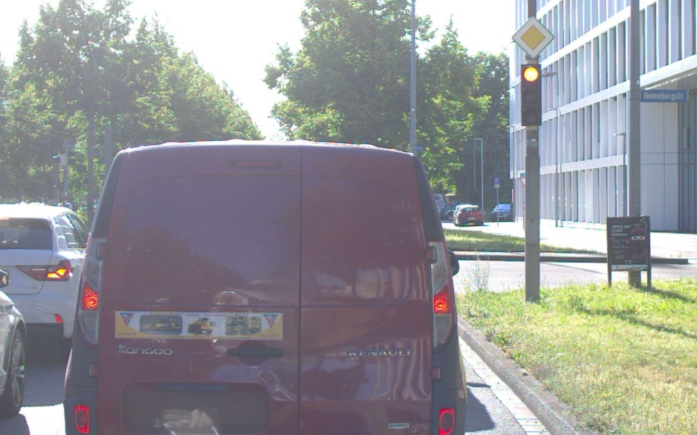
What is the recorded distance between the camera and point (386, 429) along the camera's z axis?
750cm

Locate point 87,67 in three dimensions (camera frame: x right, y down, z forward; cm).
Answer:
(-989, -566, 6794)

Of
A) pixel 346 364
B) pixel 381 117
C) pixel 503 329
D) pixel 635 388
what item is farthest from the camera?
pixel 381 117

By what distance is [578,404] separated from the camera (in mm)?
12533

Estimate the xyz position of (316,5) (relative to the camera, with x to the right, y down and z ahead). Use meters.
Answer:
(-1.25, -8.22, 69.82)

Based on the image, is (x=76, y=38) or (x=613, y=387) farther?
(x=76, y=38)

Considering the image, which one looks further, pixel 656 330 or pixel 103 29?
pixel 103 29

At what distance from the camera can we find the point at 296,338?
7.46 m

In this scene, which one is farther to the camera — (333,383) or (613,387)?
(613,387)

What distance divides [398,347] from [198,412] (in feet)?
2.94

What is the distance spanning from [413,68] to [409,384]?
193ft

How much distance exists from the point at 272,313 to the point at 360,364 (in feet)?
1.40

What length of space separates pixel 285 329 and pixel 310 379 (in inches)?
10.0

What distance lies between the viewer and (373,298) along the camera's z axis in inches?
295

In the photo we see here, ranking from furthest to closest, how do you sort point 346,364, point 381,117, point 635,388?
point 381,117, point 635,388, point 346,364

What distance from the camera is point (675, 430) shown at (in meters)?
10.7

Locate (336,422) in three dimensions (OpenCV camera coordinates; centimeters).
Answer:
(-5, 85, 745)

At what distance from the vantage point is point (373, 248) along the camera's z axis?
7.51 m

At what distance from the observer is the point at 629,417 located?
1137cm

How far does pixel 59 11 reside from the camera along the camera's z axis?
227 feet

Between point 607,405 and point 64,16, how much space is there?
5907 centimetres

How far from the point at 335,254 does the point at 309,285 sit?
0.18 metres

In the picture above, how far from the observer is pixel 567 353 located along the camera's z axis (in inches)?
632
